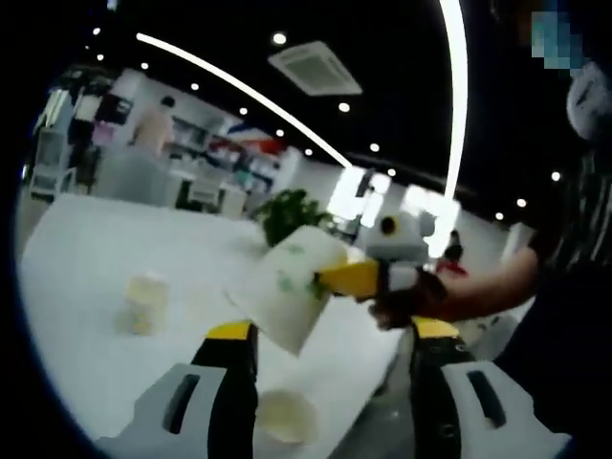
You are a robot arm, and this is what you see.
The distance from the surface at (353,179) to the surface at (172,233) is 19.1ft.
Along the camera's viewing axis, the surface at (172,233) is 2.1ft out.
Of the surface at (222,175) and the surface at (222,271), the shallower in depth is the surface at (222,271).
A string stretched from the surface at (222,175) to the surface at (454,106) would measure 10.1ft.
